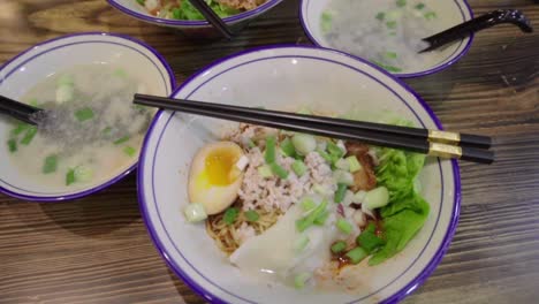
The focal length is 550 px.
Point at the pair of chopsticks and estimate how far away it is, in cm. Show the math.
Position in the image: (341, 129)
Opposite edges: (134, 98), (493, 153)
Span in pixels = √((493 − 134)² + (153 − 98)²) = 363 px
True span ≈ 22.6 cm
Distance = focal length × true span / span in pixels = 550 × 22.6 / 363 = 34.2 cm
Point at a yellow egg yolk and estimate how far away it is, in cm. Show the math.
Position in the image: (221, 166)
Opposite edges: (217, 184), (226, 149)
Span in pixels = √((226 − 217)² + (184 − 149)²) = 36 px
True span ≈ 2.5 cm
Distance = focal length × true span / span in pixels = 550 × 2.5 / 36 = 38.2 cm
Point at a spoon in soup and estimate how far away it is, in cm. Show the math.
Position in the image: (478, 27)
Opposite edges: (423, 40), (523, 15)
Span in pixels = √((523 − 423)² + (40 − 15)²) = 103 px
True span ≈ 8.1 cm
Distance = focal length × true span / span in pixels = 550 × 8.1 / 103 = 43.3 cm
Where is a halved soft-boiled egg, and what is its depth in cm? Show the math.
Position in the image: (217, 175)
Opposite edges: (205, 210), (228, 142)
Span in pixels = √((228 − 205)² + (210 − 142)²) = 72 px
True span ≈ 4.9 cm
Distance = focal length × true span / span in pixels = 550 × 4.9 / 72 = 37.4 cm
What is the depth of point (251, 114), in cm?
36.0
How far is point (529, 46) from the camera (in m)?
0.489
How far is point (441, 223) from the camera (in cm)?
31.9
